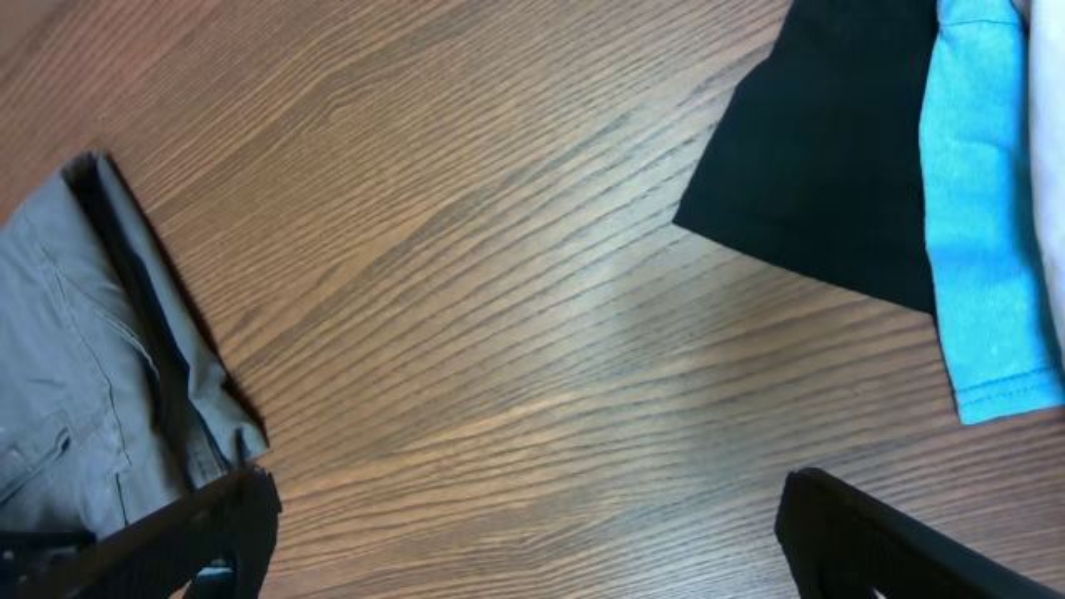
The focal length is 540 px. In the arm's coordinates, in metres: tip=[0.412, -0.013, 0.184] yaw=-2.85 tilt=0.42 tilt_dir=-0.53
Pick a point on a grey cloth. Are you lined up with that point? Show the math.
Grey cloth: pixel (127, 430)
Going straight down, the gripper lands at: (638, 319)
Offset right in the picture ≈ -0.377 m
Offset up in the picture ≈ -0.106 m
Picture right, in the arm's axes = (cos(yaw), sin(yaw)) = (cos(-2.85), sin(-2.85)) = (-0.958, -0.287)
Picture up, in the arm's axes = (-sin(yaw), cos(yaw)) = (0.287, -0.958)
Move = offset right · picture right + offset up · picture up = -0.377 · (-0.958, -0.287) + (-0.106) · (0.287, -0.958) = (0.331, 0.210) m
New position = tip + move = (0.412, -0.013) + (0.331, 0.210) = (0.743, 0.197) m
Length of the move = √(0.331² + 0.210²) = 0.392 m
Lined up (within 0.02 m)? 0.392 ≥ 0.02, so no
